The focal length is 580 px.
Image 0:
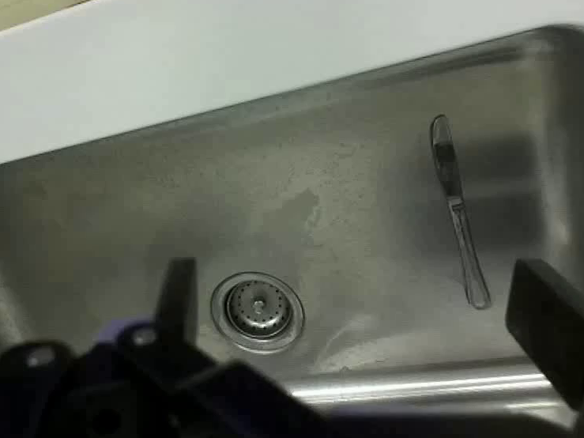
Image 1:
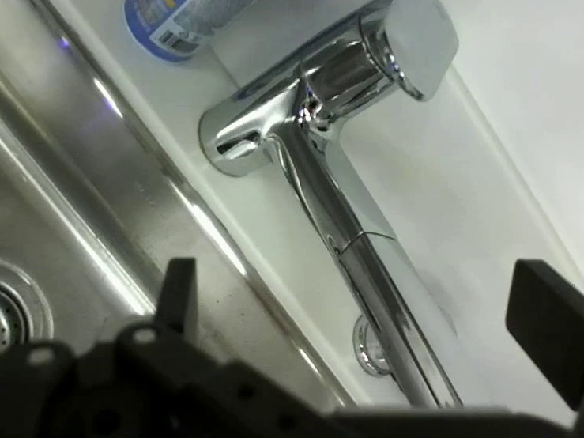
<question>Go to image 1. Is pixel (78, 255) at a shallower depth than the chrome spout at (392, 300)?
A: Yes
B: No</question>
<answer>B</answer>
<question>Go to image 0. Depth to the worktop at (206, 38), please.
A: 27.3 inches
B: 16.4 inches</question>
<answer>B</answer>
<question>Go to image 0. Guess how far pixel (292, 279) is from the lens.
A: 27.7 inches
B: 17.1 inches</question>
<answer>A</answer>
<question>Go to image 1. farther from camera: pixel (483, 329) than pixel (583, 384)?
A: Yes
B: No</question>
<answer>A</answer>
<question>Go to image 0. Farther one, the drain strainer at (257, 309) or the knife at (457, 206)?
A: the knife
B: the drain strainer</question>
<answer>B</answer>
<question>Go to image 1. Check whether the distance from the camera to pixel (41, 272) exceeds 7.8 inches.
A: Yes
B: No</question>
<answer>A</answer>
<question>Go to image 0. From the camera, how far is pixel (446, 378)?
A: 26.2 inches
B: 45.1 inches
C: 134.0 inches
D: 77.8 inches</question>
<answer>A</answer>
